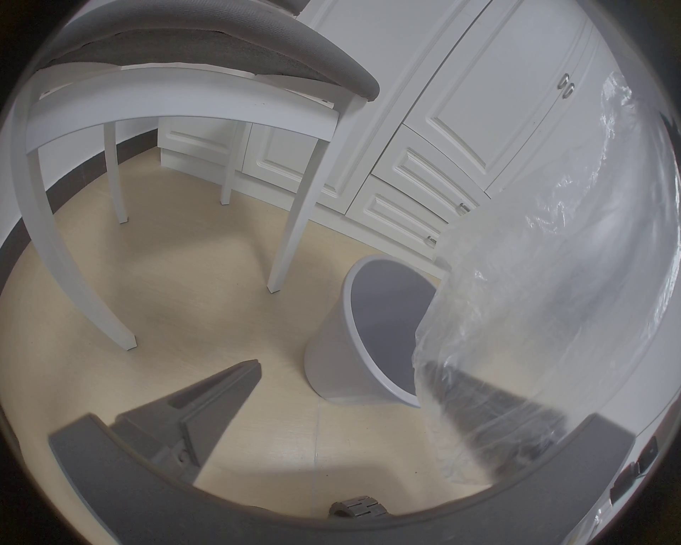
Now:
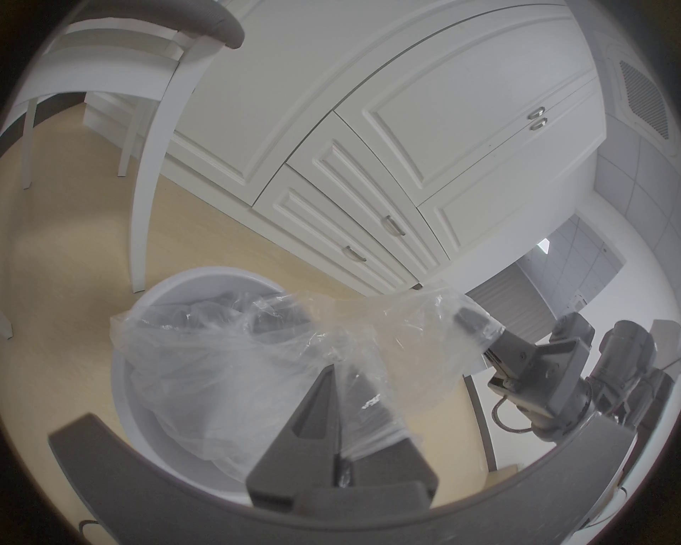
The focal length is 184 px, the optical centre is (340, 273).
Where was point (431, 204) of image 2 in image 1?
[496, 186]
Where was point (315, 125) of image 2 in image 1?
[390, 138]
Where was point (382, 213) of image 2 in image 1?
[456, 202]
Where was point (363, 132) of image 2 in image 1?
[429, 137]
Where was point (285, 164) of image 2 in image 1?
[370, 174]
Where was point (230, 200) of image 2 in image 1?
[324, 212]
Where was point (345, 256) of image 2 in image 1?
[427, 245]
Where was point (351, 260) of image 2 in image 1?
[433, 249]
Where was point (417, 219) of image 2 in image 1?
[486, 202]
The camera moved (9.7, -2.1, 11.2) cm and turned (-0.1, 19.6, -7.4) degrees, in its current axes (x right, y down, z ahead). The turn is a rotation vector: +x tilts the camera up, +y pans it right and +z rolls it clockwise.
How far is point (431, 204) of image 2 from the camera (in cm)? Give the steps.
Match in image 1: (496, 186)
Lens distortion: too large to triangulate
Depth by eye ~ 57.6 cm
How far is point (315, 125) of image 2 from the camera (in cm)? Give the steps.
Match in image 1: (390, 138)
Lens distortion: too large to triangulate
Depth by eye ~ 37.9 cm
